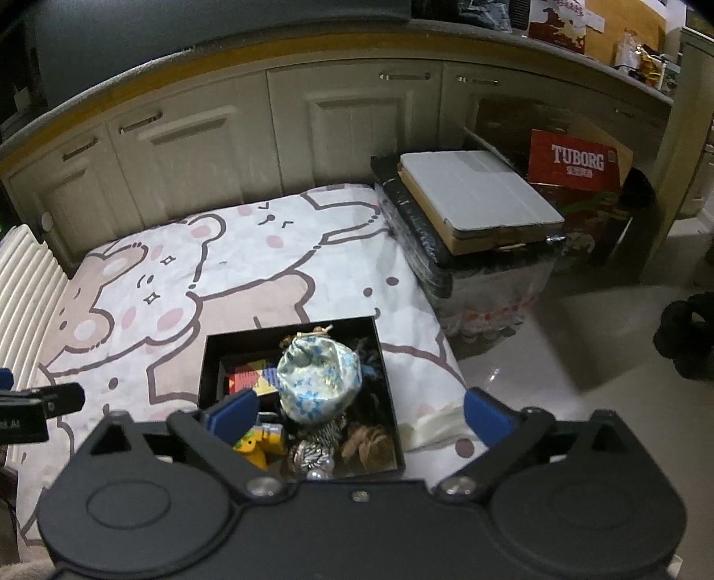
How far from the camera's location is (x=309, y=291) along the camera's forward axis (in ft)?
1.548

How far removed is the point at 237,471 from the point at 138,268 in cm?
63.0

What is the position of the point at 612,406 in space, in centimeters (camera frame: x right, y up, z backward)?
(47.0, -17.4, -49.2)

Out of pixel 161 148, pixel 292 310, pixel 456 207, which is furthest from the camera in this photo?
pixel 161 148

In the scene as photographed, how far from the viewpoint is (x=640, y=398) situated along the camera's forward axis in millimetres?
490

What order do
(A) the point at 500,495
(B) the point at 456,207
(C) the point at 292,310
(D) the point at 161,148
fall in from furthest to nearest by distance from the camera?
(D) the point at 161,148 > (C) the point at 292,310 > (B) the point at 456,207 > (A) the point at 500,495

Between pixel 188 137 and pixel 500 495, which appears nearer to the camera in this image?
pixel 500 495

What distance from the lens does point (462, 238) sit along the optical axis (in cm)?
39.0

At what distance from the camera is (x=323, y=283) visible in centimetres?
48.3

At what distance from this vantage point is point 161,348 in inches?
16.14

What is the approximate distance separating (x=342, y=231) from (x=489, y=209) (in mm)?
257

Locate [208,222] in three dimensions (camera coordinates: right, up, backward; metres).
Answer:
(-0.313, 0.184, -0.594)

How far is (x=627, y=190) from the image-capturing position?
537 mm

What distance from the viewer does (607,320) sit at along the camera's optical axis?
623 mm

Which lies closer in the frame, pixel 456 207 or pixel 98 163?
pixel 456 207

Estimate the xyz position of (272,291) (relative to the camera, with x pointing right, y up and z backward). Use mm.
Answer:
(-137, 35, -474)

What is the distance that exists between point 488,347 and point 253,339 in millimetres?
430

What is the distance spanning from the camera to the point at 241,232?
1.875ft

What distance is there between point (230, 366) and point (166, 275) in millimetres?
262

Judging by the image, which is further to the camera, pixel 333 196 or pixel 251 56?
pixel 333 196

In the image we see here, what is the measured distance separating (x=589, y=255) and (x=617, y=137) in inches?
15.52

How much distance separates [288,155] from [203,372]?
0.468m

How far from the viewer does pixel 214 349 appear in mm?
355
